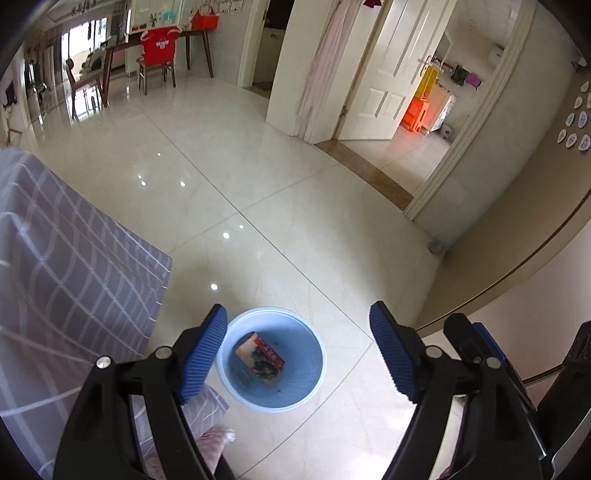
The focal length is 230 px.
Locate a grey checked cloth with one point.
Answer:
[69,258]

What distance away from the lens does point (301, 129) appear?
1.573 metres

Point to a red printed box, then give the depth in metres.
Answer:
(259, 356), 0.583 metres

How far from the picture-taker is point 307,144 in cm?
158.3

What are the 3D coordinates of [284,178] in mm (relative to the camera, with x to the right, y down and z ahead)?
(-62, -347, 1260)

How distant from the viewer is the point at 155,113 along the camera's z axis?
1.524 meters

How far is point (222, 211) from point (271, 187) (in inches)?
12.12

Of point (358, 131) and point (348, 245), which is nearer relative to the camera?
point (348, 245)

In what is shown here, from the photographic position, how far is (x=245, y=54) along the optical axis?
1.941 m

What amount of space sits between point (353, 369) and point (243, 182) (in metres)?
1.024

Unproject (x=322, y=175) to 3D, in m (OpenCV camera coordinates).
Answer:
(0.163, -0.400, 1.368)

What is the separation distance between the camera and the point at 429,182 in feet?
3.651

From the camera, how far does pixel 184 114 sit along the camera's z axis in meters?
1.563

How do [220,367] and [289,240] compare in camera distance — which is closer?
[220,367]

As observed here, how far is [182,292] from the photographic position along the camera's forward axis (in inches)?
29.21

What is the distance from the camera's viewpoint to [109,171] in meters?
1.013

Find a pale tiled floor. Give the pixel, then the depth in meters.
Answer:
(281,177), 1.265 meters

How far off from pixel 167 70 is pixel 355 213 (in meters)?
3.265

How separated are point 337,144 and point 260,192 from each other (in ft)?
3.063

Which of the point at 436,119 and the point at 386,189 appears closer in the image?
the point at 386,189
